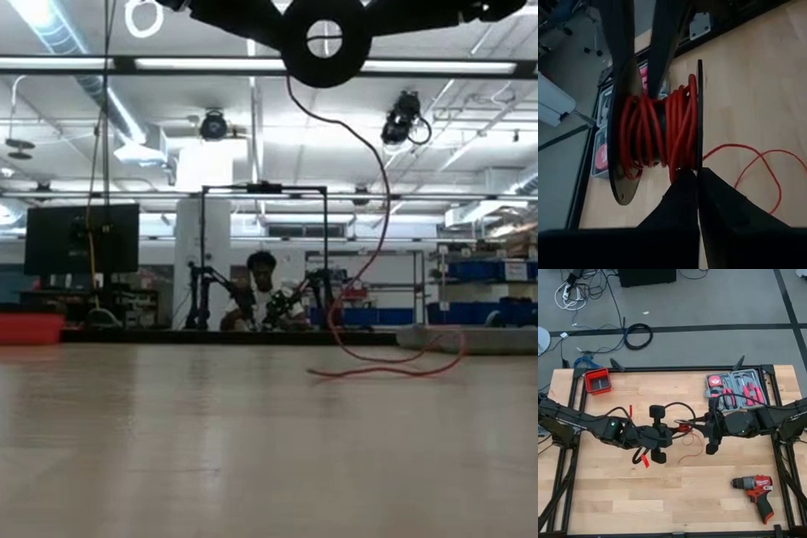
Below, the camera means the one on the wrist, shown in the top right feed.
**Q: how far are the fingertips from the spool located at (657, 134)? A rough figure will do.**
3 cm

